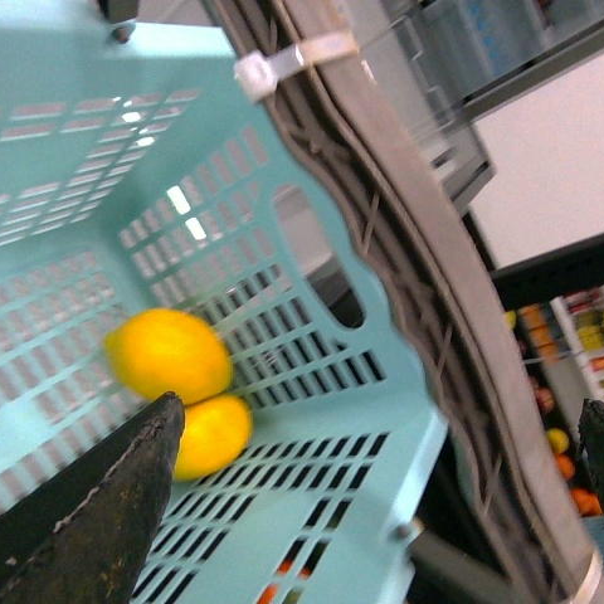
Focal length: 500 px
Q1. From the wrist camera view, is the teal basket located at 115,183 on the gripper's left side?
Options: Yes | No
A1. Yes

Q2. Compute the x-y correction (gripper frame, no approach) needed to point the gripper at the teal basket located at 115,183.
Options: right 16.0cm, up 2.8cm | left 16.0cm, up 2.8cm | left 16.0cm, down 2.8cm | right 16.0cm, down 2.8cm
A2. left 16.0cm, down 2.8cm

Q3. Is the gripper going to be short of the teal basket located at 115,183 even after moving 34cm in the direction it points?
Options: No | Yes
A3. No

